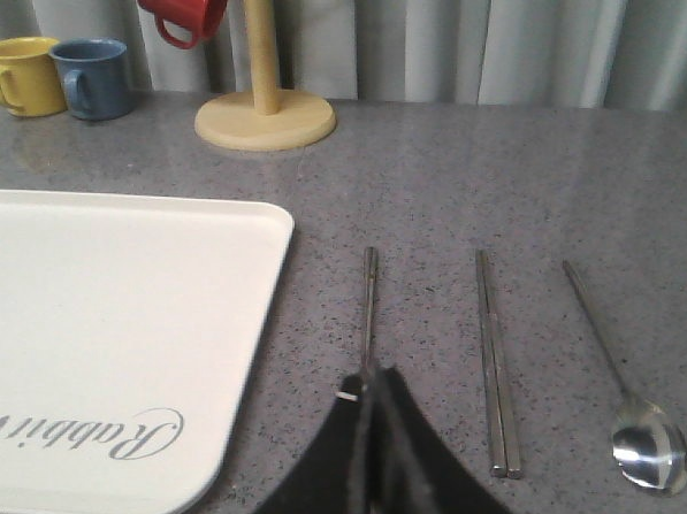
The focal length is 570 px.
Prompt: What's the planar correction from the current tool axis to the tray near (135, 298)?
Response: 15.5 cm to the left, then 8.3 cm down.

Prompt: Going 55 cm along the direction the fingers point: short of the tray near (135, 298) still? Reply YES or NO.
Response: NO.

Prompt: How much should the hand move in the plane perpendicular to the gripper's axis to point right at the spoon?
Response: 14.1 cm to the right, then 11.8 cm down.

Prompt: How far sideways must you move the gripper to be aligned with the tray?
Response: 15.5 cm to the left.

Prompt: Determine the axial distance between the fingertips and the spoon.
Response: 14.1 cm.

